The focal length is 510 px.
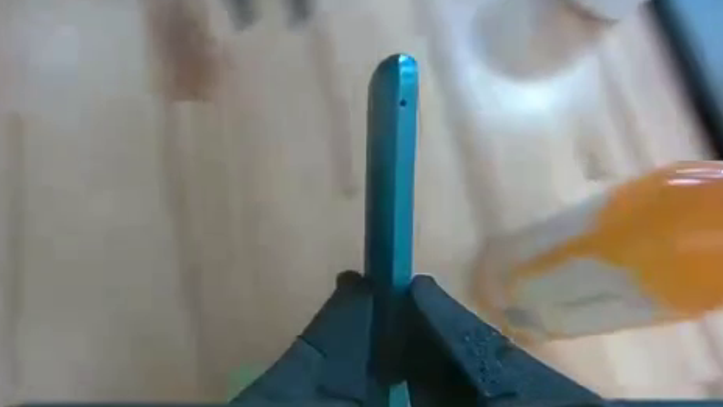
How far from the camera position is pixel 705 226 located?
240mm

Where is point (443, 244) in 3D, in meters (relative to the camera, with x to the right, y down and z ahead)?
(0.063, 0.032, 0.393)

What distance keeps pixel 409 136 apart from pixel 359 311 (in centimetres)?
3.6

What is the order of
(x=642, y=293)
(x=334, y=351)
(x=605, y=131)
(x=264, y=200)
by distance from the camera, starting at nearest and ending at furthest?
1. (x=334, y=351)
2. (x=642, y=293)
3. (x=264, y=200)
4. (x=605, y=131)

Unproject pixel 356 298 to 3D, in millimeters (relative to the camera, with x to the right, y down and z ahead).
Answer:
(-1, 17, 91)

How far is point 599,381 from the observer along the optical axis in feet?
1.32

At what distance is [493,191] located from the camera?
0.43 metres

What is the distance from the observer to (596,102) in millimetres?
521

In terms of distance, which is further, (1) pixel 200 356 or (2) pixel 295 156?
(2) pixel 295 156

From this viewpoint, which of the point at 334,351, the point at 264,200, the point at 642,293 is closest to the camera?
the point at 334,351

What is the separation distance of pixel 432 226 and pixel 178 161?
7.56 inches

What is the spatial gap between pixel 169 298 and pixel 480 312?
0.722 feet

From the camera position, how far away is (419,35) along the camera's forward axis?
1.511 ft

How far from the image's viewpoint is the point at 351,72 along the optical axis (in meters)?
0.42

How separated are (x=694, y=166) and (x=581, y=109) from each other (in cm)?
25.6

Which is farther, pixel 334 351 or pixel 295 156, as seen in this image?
pixel 295 156

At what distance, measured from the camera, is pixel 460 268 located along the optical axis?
392 mm

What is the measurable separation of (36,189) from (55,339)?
3.57 inches

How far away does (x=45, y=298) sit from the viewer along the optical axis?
281 mm

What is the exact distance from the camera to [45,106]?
1.041 ft

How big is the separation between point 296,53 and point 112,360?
25.7 cm

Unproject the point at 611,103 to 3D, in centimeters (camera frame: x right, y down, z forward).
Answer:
(25.8, -10.3, 52.8)

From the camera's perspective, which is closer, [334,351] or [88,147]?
[334,351]
